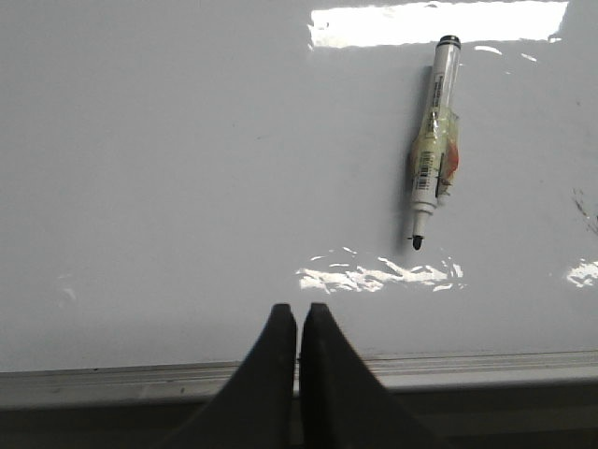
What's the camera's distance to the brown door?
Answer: not in the image
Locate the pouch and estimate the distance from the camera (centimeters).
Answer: can't see any pouch
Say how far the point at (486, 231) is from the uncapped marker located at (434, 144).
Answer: 6.4cm
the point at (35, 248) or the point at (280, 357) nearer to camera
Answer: the point at (280, 357)
